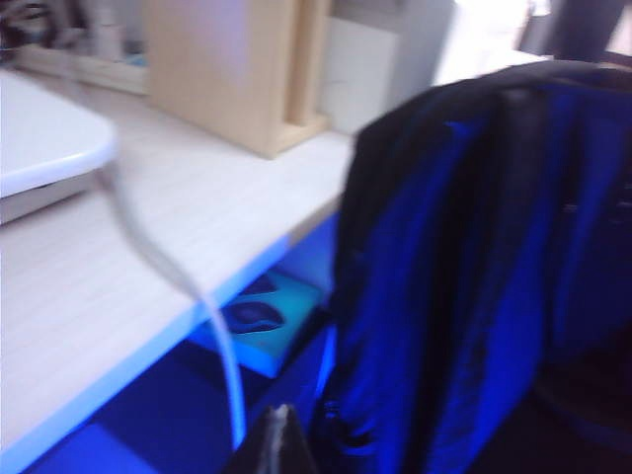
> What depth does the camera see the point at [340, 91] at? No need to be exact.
By my estimate, the point at [340, 91] is 22 in from the camera.
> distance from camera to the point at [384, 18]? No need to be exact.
The point at [384, 18] is at a depth of 19 in.
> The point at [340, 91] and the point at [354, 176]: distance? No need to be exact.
Measured point to point, the point at [340, 91] and the point at [354, 176] are 12 in apart.
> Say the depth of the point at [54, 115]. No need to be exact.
The distance from the camera to the point at [54, 115] is 15 in.
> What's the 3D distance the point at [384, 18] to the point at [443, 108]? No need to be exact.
In the real scene, the point at [384, 18] and the point at [443, 108] are separated by 11 in, point to point.
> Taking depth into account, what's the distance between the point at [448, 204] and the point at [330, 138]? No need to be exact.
Going straight from the point at [448, 204] to the point at [330, 138] covers 12 in.
